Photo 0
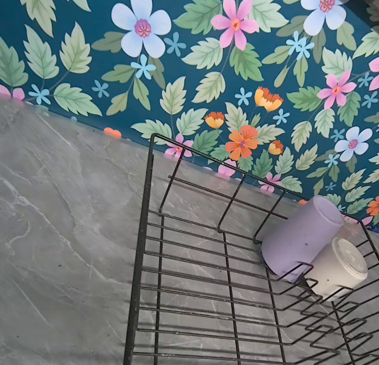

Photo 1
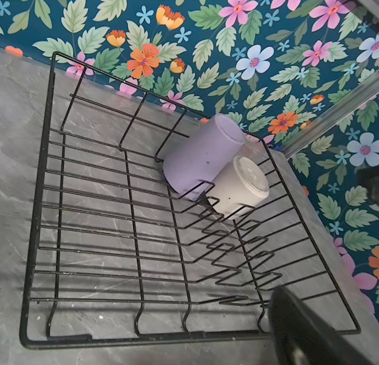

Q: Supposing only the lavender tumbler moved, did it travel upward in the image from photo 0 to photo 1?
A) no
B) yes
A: B
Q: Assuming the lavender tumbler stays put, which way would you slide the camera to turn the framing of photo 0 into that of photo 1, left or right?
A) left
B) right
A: B
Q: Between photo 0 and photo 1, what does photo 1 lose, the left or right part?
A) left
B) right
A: A
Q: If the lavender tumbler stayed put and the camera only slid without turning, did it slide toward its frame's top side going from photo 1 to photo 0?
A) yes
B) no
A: A
